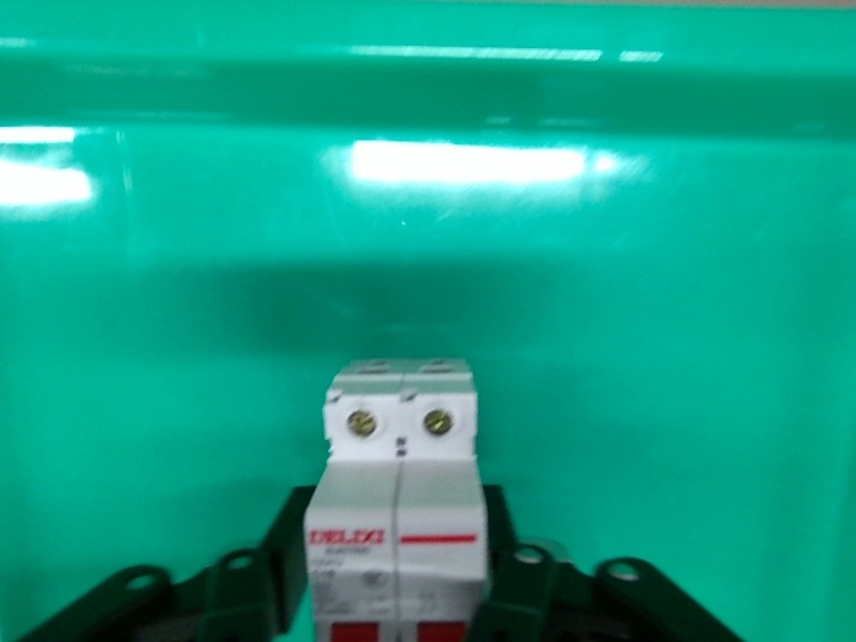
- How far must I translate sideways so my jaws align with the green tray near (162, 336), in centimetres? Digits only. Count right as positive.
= -7.3
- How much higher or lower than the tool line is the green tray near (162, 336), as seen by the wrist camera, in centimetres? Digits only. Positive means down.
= -5.6
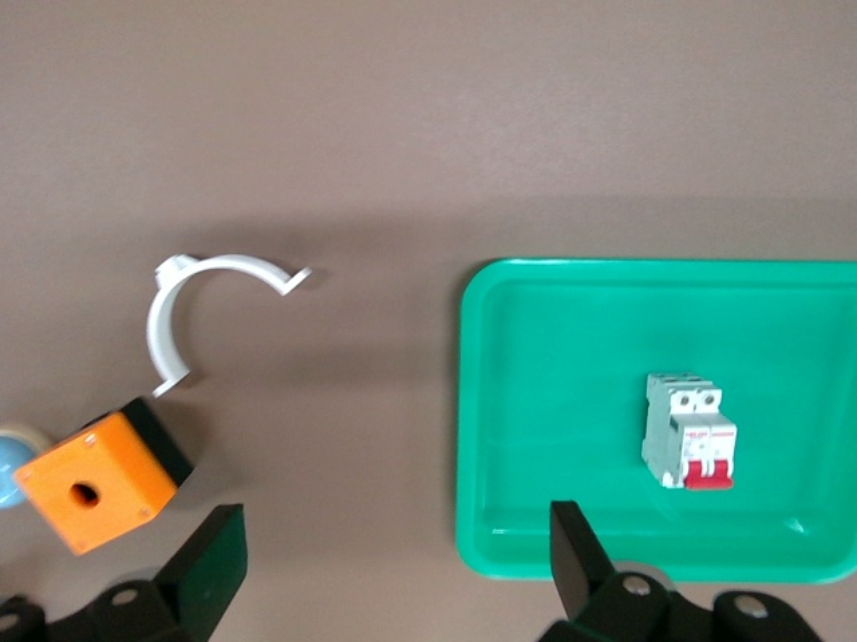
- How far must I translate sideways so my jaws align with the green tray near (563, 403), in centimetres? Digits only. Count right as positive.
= +11.7
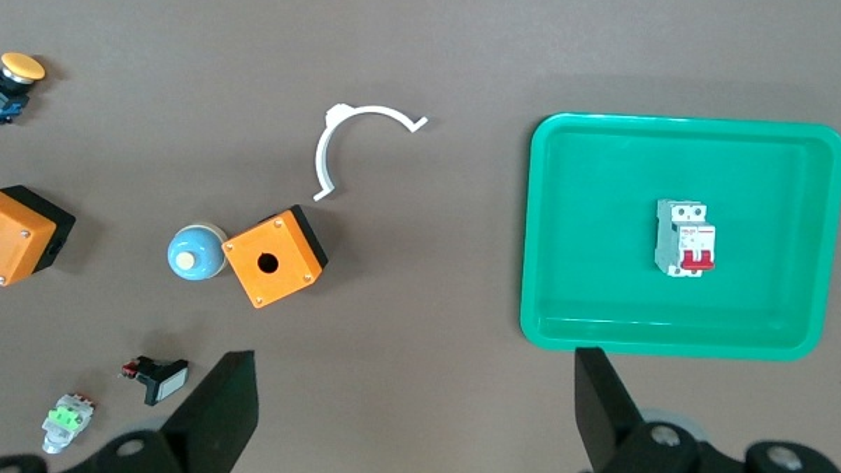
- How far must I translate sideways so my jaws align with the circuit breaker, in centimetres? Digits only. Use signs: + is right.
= +24.8
